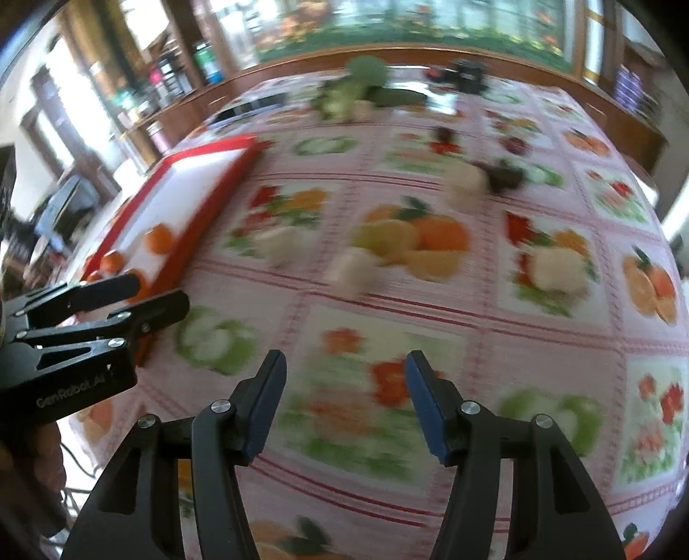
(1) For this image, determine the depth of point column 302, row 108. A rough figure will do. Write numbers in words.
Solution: three hundred seventy-eight millimetres
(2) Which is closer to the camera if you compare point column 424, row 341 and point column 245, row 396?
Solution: point column 245, row 396
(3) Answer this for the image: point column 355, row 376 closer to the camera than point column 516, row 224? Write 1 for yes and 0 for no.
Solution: 1
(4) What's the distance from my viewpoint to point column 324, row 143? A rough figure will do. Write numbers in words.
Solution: two hundred eighty-eight millimetres
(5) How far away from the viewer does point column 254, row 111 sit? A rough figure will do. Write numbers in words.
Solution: four hundred eleven millimetres
